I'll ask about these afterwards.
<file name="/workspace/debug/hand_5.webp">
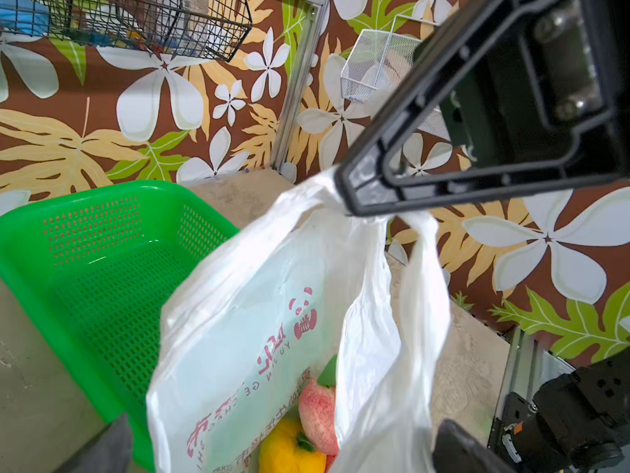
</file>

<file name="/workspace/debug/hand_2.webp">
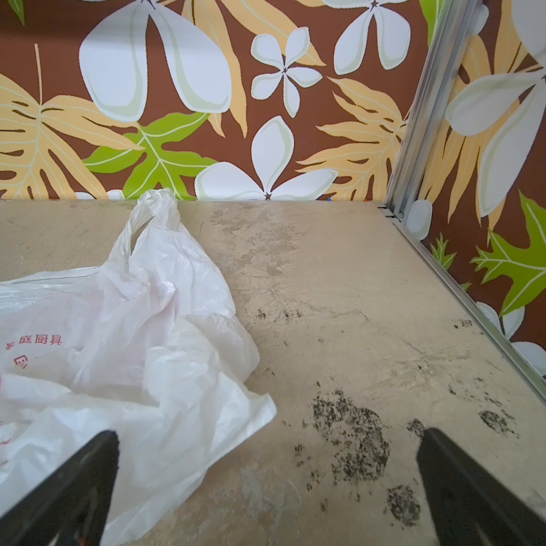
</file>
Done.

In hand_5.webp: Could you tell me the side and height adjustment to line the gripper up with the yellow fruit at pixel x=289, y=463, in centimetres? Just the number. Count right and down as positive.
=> [+0.3, +21.0]
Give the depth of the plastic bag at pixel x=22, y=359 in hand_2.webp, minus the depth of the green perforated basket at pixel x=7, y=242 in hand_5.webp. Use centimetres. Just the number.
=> -16.8
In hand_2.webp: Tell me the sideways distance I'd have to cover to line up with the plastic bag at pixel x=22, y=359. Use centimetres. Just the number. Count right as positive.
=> -14.9
